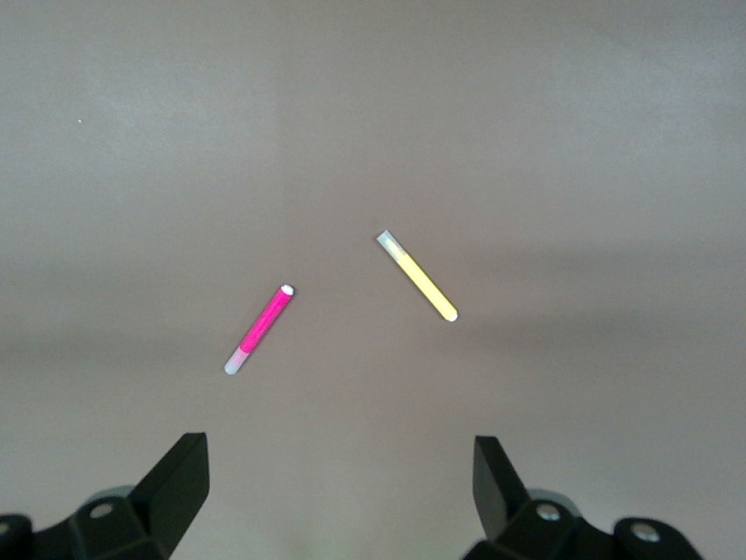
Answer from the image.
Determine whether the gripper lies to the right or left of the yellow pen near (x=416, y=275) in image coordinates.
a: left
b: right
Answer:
a
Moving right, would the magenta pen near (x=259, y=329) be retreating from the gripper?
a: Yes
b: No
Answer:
b
